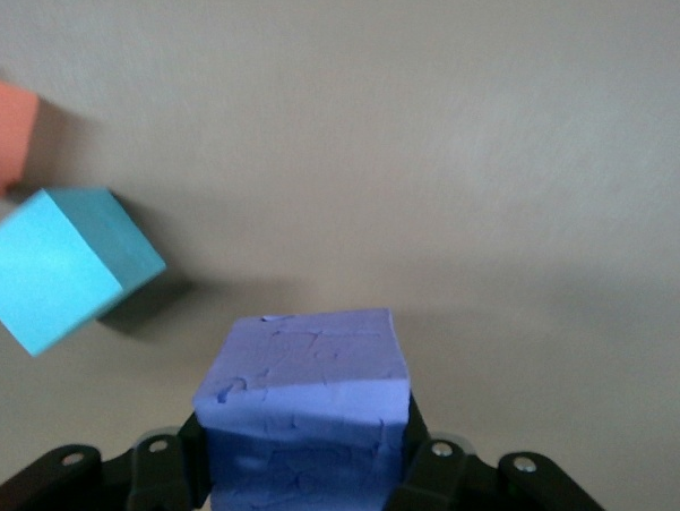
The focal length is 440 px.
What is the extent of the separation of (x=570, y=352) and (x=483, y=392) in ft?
0.20

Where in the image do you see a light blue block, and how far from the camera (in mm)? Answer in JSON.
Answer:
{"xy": [59, 266], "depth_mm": 211}

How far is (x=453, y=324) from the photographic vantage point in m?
0.28

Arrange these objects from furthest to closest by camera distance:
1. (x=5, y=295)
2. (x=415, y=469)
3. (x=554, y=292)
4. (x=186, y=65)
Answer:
(x=554, y=292) → (x=186, y=65) → (x=5, y=295) → (x=415, y=469)

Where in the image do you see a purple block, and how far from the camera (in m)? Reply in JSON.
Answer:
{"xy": [303, 412], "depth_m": 0.118}

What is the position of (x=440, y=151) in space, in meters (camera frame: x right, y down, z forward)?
(0.060, -0.062, 0.261)

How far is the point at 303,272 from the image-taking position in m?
0.27

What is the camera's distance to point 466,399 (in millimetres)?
289

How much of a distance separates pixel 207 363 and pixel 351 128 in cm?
17.2

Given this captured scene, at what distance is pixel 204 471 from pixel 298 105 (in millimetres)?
198

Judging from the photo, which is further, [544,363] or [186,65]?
[544,363]

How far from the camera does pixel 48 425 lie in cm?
28.8

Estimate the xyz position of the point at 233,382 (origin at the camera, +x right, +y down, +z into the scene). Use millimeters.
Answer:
(-30, 35, 122)

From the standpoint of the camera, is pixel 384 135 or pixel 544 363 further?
pixel 544 363

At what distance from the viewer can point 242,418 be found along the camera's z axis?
0.387 feet

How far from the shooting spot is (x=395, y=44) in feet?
0.82

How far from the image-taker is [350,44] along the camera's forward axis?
0.820 ft

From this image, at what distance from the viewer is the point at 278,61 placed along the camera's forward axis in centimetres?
25.1

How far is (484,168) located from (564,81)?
0.07 m
